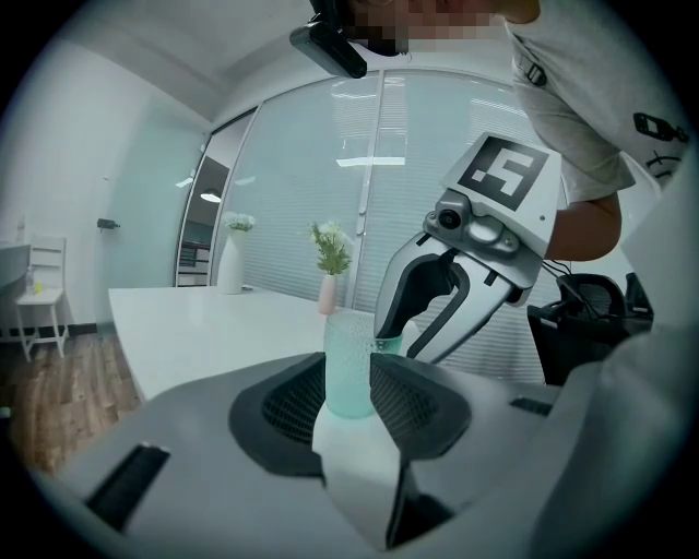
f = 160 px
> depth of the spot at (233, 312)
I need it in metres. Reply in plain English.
The camera depth at the spot at (233, 312) is 0.419 metres.
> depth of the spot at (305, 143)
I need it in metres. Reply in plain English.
The camera depth at the spot at (305, 143) is 0.797 metres.
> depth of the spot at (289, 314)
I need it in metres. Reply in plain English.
The camera depth at the spot at (289, 314) is 0.493 metres.
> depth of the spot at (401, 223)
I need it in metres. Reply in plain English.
The camera depth at the spot at (401, 223) is 0.663 metres.
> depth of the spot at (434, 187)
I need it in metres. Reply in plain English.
The camera depth at the spot at (434, 187) is 0.629 metres.
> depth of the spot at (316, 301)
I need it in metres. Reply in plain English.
The camera depth at the spot at (316, 301) is 0.669 metres.
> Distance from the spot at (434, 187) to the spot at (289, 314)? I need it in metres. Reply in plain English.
From the spot at (289, 314) to the spot at (434, 187) it is 0.770 metres.
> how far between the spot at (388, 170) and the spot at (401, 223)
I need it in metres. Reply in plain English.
A string stretched from the spot at (388, 170) to the spot at (401, 223) would measure 0.269 metres.
